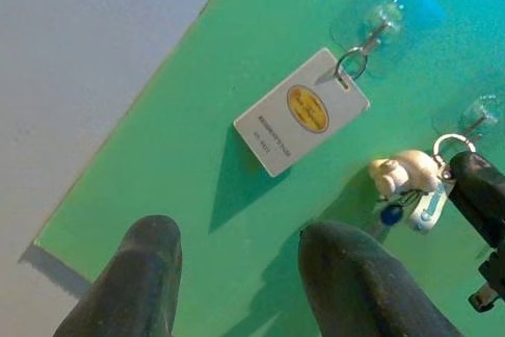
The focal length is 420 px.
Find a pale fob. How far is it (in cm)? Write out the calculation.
Location: (409, 170)
Opposite edges: (401, 152), (406, 190)
Size in the image = √((406 - 401)² + (190 - 152)²) = 38 px
Physical size ≈ 2.6 cm
Depth = focal length · physical size / size in the image = 420 · 2.6 / 38 = 28.7 cm
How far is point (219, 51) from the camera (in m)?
0.27
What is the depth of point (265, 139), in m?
0.28
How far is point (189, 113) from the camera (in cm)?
29.2
